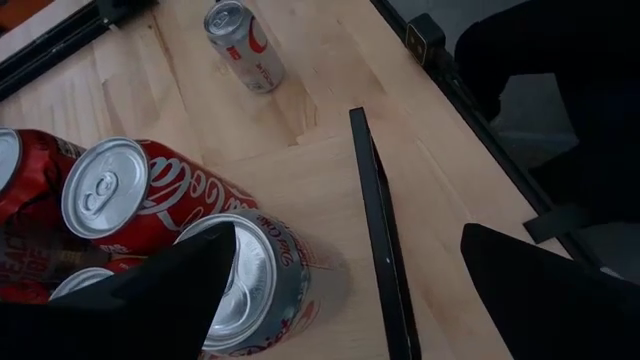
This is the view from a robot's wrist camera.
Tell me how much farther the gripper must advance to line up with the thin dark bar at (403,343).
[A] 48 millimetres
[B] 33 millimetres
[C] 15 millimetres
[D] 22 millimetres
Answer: [A] 48 millimetres
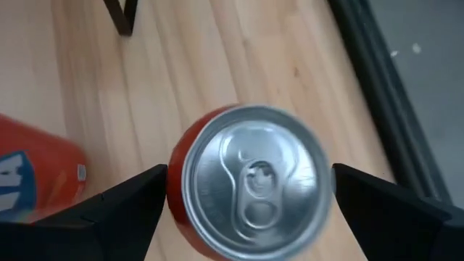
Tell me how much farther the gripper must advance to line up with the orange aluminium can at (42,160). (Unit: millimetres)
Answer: 16 millimetres
